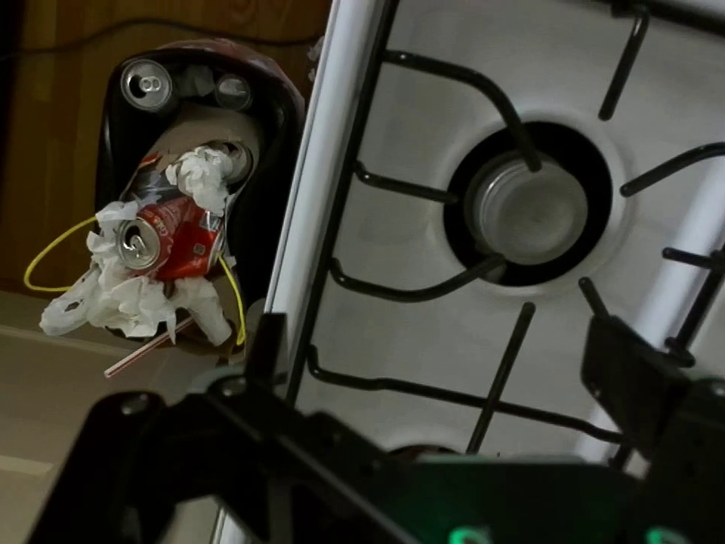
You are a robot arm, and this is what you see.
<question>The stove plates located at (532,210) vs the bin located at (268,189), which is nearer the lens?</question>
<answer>The stove plates are the nearer one.</answer>
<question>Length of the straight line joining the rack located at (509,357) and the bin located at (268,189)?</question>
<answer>Around 14.3 in.</answer>
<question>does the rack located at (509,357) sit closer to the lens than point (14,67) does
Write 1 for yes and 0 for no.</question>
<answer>1</answer>
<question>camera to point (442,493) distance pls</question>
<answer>Estimated at 3.1 in.</answer>
